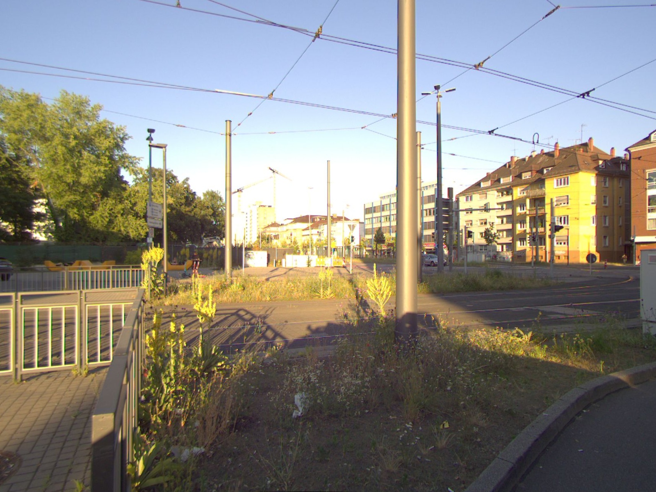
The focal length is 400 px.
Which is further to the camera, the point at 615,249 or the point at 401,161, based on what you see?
the point at 615,249

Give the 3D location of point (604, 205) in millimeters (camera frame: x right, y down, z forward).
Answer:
(47995, -6786, 72586)

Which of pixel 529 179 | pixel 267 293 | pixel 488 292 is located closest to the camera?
pixel 267 293

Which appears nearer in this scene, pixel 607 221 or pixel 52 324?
pixel 52 324

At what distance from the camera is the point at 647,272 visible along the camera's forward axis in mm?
6501

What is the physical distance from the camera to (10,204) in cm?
4599

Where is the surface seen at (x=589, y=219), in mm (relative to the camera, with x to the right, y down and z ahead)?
(44653, -4297, 71271)

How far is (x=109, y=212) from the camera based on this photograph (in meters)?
55.1

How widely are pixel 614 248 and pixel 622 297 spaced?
7282 cm

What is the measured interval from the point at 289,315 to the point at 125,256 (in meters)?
34.7

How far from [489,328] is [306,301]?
5384 millimetres

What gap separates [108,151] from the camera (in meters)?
56.9

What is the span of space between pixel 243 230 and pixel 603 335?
21.8 metres

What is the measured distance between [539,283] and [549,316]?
9633mm

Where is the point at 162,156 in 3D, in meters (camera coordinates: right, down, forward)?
(-5.24, -2.73, 12.57)

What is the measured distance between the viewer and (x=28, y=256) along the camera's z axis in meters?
38.6

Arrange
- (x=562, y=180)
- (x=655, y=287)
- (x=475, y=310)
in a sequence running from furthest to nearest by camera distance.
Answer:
1. (x=562, y=180)
2. (x=475, y=310)
3. (x=655, y=287)

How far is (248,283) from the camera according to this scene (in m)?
15.2

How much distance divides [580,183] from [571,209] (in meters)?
4.39

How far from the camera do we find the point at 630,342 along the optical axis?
6.37 m

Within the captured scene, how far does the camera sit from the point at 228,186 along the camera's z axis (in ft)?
51.5

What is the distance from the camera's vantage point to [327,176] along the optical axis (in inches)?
1624

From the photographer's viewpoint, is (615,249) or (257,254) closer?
(257,254)
